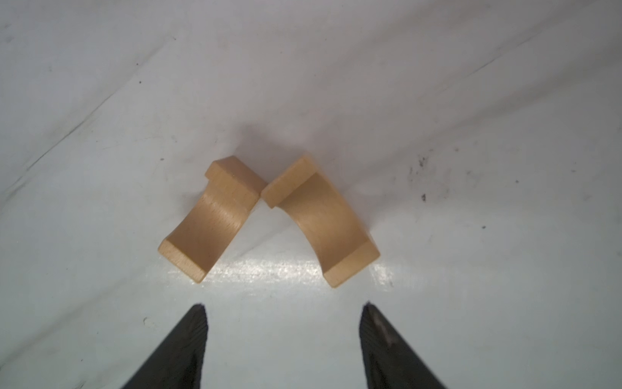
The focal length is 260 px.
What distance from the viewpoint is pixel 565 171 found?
15.1 cm

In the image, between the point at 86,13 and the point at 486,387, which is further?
the point at 486,387

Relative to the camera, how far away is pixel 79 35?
0.135 m

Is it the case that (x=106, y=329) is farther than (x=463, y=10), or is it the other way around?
(x=106, y=329)

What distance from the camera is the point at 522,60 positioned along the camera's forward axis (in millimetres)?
139

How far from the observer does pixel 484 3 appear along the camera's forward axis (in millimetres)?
133

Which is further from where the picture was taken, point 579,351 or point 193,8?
point 579,351

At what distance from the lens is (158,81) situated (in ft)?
0.463

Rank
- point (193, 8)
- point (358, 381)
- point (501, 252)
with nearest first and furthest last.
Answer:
point (193, 8), point (501, 252), point (358, 381)

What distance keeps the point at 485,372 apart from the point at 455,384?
0.019 metres

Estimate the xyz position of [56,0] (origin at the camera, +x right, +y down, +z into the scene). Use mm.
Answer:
(-156, -111, 131)

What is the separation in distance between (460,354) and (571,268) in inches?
2.98

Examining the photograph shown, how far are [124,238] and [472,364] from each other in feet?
0.769

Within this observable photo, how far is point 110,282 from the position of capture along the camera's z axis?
0.562ft

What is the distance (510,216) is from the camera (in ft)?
0.515

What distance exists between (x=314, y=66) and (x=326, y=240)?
91 millimetres

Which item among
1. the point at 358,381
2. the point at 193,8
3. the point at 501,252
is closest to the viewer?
the point at 193,8

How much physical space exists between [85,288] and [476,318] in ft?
0.852

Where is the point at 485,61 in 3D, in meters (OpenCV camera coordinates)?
(0.089, -0.065, 0.139)

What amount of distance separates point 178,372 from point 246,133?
4.36 inches

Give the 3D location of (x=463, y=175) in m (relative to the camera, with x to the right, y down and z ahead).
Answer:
(0.083, -0.011, 0.152)

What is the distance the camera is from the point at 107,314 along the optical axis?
0.177m

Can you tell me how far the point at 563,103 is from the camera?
144 millimetres
